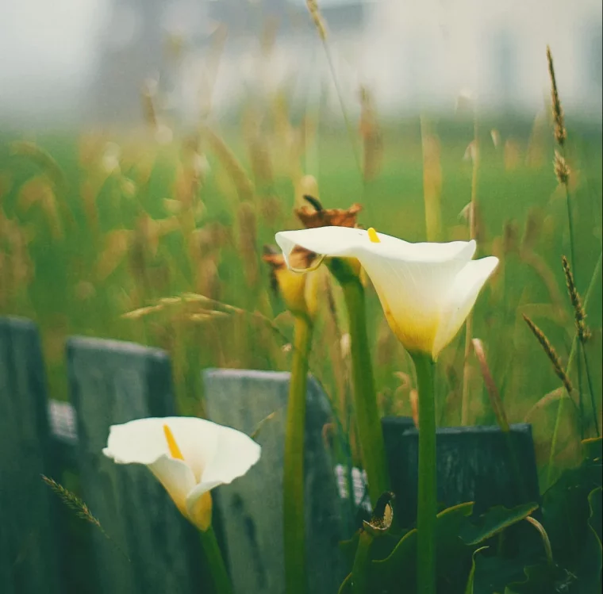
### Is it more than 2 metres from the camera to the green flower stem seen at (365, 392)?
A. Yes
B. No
B.

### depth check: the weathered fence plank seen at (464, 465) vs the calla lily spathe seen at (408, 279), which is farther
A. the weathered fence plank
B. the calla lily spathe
A.

